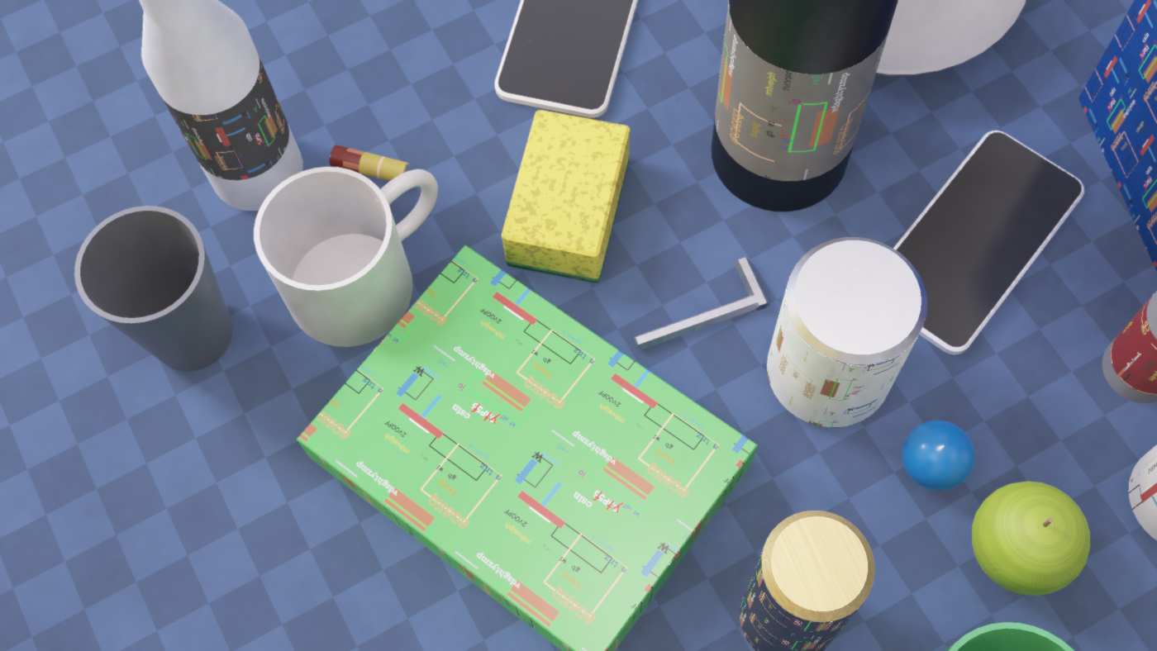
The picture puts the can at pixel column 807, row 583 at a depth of 24.7 inches.
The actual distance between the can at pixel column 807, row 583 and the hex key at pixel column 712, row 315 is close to 9.1 inches.
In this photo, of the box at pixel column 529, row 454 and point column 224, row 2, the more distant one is point column 224, row 2.
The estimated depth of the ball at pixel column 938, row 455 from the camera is 29.5 inches.
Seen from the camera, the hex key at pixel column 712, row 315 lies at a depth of 32.3 inches.
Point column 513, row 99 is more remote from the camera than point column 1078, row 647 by 5.6 inches.
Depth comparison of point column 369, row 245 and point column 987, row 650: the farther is point column 369, row 245.
